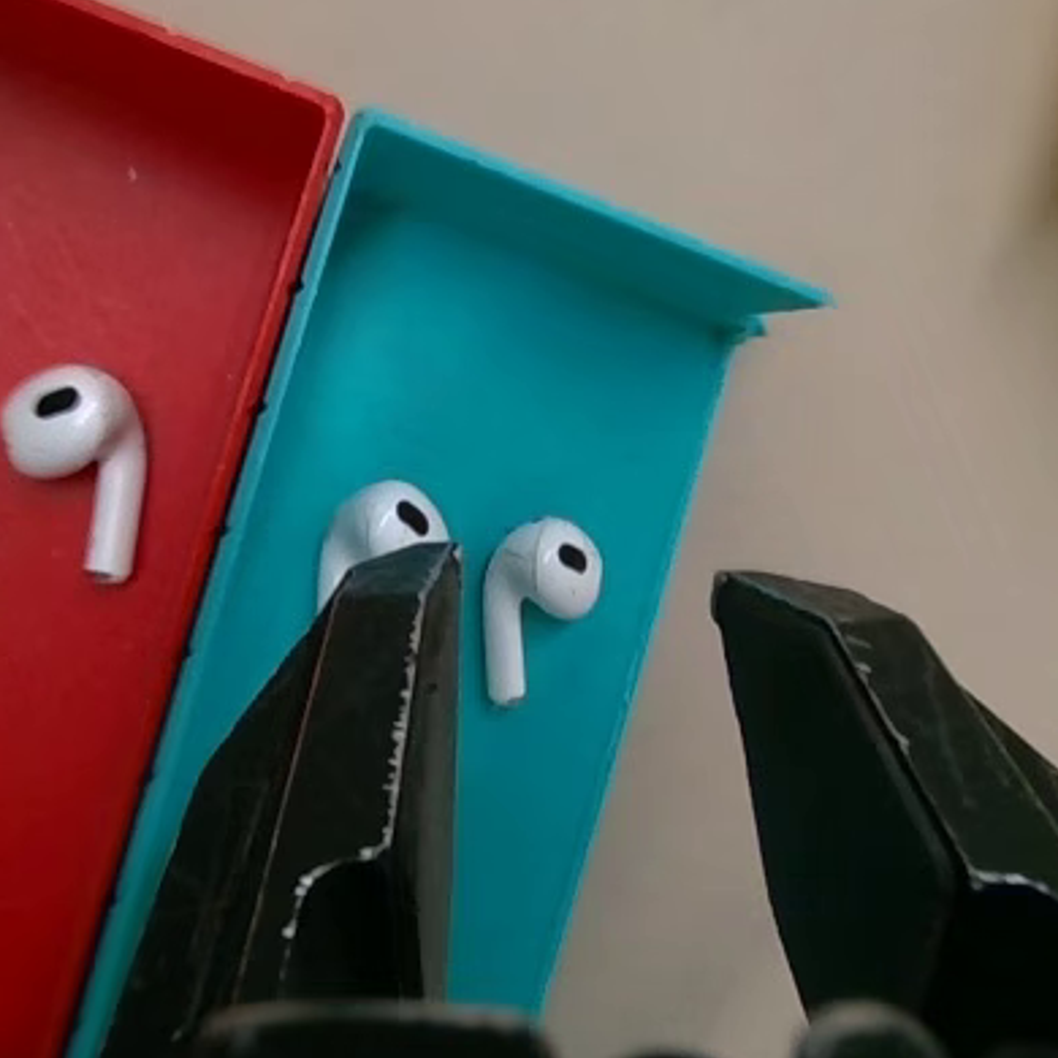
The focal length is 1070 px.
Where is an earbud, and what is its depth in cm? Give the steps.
Position in the image: (69, 419)
Edges: (33, 378), (137, 523)
Size in pixels = √((137 - 33)² + (523 - 378)²) = 178 px
True size ≈ 2.3 cm
Distance = focal length · true size / size in pixels = 1070 · 2.3 / 178 = 13.8 cm
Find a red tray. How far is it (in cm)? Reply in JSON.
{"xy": [1, 180], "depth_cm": 14.5}
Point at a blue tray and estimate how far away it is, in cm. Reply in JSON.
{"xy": [514, 348], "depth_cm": 16.5}
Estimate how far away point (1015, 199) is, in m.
0.196
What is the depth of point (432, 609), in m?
0.081
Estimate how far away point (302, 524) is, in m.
0.157
